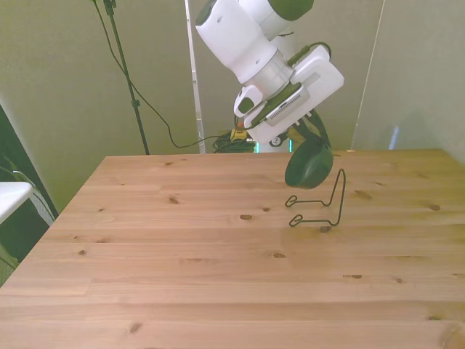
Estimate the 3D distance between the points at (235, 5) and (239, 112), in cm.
17.1
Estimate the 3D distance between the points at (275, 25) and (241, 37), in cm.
8.9
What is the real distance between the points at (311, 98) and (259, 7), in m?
0.177
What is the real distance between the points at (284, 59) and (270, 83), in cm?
5.0
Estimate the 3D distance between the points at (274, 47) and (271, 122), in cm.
13.4
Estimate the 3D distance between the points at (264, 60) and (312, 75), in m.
0.093
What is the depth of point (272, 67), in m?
0.477
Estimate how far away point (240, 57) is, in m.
0.468
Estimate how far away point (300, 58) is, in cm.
49.8
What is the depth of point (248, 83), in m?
0.499
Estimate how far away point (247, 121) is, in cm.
54.9
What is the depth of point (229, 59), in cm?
47.7
